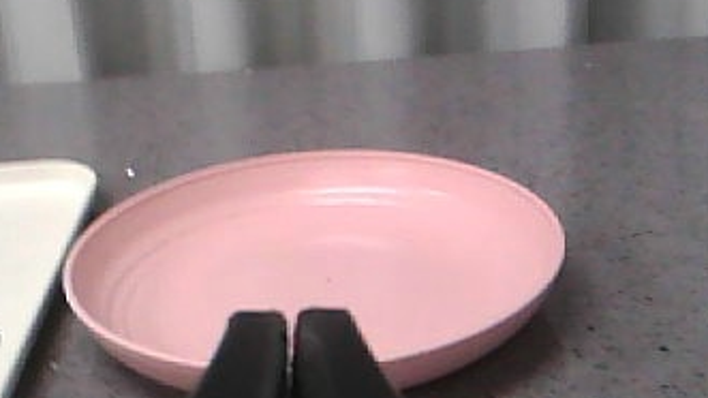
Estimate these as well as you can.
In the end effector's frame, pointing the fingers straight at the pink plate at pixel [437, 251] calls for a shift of 63 millimetres to the right and 140 millimetres down.
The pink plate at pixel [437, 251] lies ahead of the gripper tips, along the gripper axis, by 296 millimetres.
